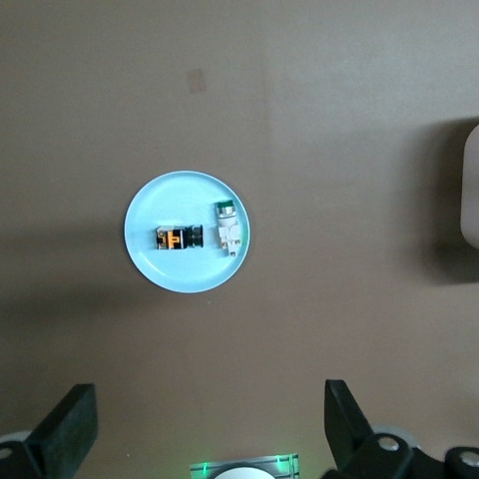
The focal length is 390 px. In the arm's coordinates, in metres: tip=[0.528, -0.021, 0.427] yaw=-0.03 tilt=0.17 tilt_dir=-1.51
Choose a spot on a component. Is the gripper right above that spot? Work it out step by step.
Component: at (227, 214)
Where the gripper would land: (226, 216)
Offset right in the picture ≈ 0.002 m
Offset up in the picture ≈ 0.003 m
Picture right, in the arm's axes = (cos(yaw), sin(yaw)) = (cos(-0.03), sin(-0.03)) = (1.000, -0.030)
Picture up, in the arm's axes = (-sin(yaw), cos(yaw)) = (0.030, 1.000)
Move = offset right × picture right + offset up × picture up = 0.002 × (1.000, -0.030) + 0.003 × (0.030, 1.000) = (0.002, 0.003) m
New position = tip + move = (0.528, -0.021) + (0.002, 0.003) = (0.530, -0.018) m
Distance to move = √(0.002² + 0.003²) = 0.004 m
Lined up (within 0.02 m)? 0.004 < 0.02, so yes
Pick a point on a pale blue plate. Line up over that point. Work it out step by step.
Pale blue plate: at (180, 199)
Where the gripper would land: (226, 216)
Offset right in the picture ≈ -0.068 m
Offset up in the picture ≈ 0.024 m
Picture right, in the arm's axes = (cos(yaw), sin(yaw)) = (cos(-0.03), sin(-0.03)) = (1.000, -0.030)
Picture up, in the arm's axes = (-sin(yaw), cos(yaw)) = (0.030, 1.000)
Move = offset right × picture right + offset up × picture up = -0.068 × (1.000, -0.030) + 0.024 × (0.030, 1.000) = (-0.067, 0.026) m
New position = tip + move = (0.528, -0.021) + (-0.067, 0.026) = (0.461, 0.005) m
Distance to move = √((-0.067)² + 0.026²) = 0.072 m
Already lined up (within 0.02 m)? 0.072 ≥ 0.02, so no
